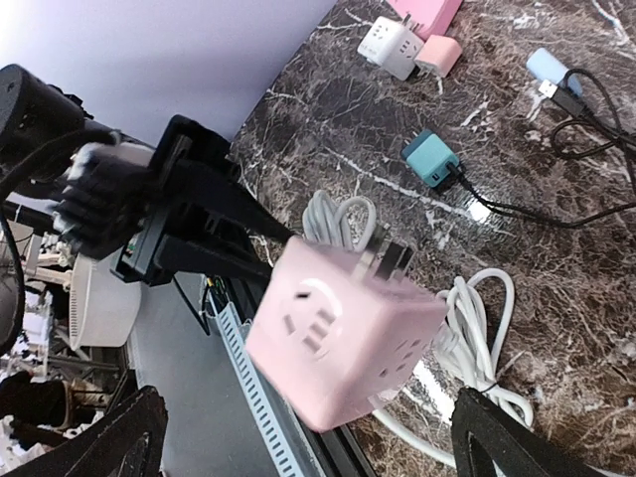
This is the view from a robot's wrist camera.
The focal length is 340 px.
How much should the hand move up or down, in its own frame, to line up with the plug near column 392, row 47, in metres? 0.139 m up
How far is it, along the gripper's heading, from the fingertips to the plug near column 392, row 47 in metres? 0.342 m
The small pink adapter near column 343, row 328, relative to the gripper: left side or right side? Right
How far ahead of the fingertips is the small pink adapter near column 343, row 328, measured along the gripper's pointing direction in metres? 0.029 m
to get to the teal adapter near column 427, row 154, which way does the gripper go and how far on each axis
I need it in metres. 0.113 m right; 0.028 m up; 0.251 m forward
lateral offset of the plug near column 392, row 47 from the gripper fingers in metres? 0.094 m right
